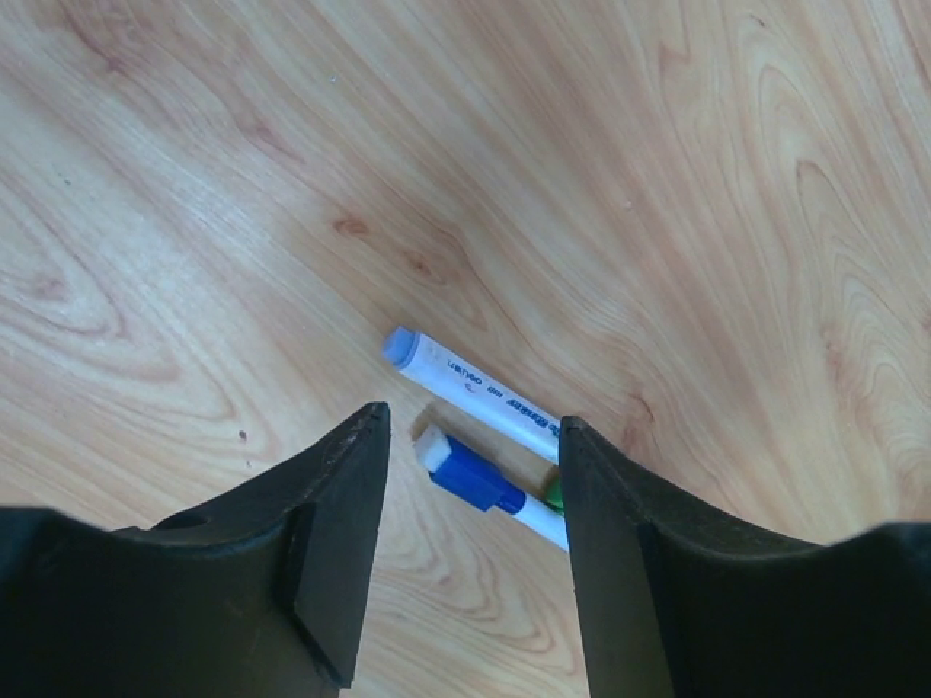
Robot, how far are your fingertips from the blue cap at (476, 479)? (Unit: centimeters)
3.2 cm
